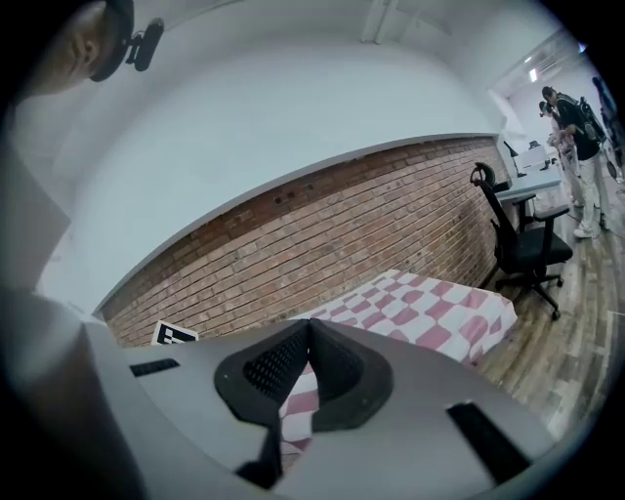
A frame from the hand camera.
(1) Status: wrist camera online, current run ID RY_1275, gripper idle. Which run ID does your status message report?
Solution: RY_1275
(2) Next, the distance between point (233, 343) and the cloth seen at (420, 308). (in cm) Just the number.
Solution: 52.8
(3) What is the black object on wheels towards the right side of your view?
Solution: It is an office chair with armrests.
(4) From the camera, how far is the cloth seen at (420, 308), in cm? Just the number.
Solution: 39.6
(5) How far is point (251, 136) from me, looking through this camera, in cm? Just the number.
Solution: 61.5
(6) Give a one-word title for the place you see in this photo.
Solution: Office
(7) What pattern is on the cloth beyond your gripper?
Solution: It has a pink and white checkered pattern.
